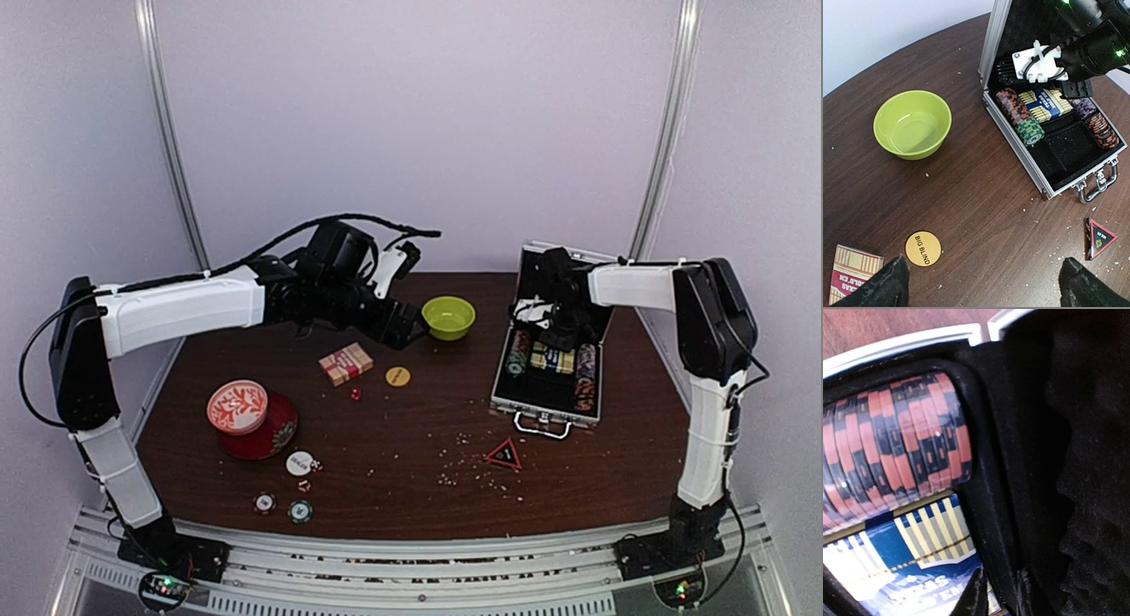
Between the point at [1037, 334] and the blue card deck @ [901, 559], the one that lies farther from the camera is the blue card deck @ [901, 559].
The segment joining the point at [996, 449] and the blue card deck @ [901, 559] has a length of 5.9cm.
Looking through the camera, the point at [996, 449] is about 6.9cm away.
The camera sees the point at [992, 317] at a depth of 9.3cm.
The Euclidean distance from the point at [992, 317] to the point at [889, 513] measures 10.2cm.
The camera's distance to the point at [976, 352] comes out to 6.1cm.
